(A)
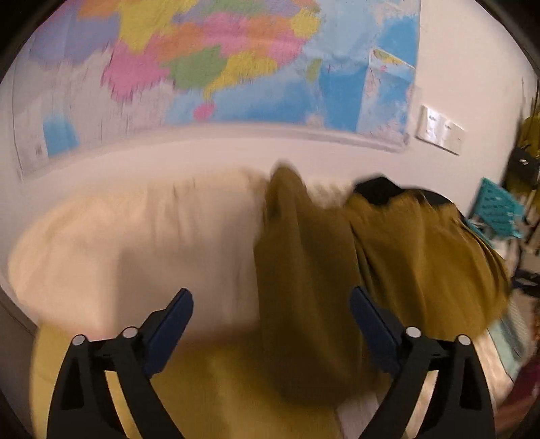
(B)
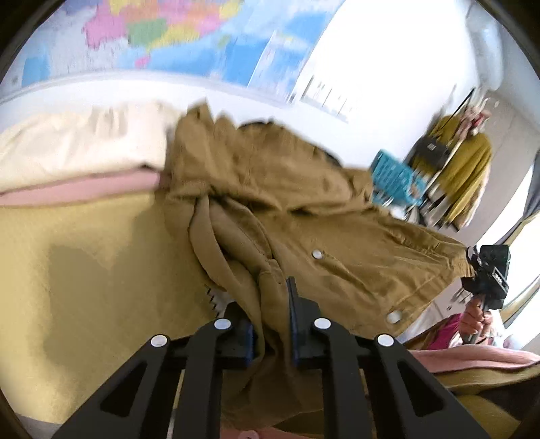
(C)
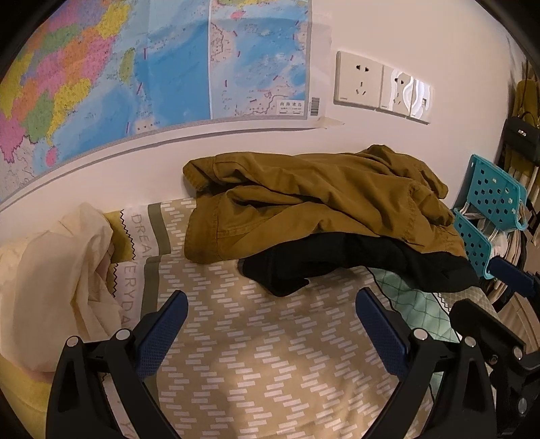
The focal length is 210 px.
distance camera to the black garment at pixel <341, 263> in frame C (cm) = 23.6
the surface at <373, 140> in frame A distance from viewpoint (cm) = 33.2
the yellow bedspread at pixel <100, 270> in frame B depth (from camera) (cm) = 16.1
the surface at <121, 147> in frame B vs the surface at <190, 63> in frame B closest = surface at <121, 147> in frame B
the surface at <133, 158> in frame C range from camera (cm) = 23.1
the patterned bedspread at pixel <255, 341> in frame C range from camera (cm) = 20.4
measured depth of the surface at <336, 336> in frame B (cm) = 6.5
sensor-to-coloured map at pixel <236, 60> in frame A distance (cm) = 21.2
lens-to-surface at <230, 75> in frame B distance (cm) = 39.8
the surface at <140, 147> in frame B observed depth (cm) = 24.5
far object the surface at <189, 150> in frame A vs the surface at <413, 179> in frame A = surface at <413, 179> in frame A
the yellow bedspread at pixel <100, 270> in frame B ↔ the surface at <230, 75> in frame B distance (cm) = 48.7
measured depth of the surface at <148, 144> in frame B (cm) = 25.6
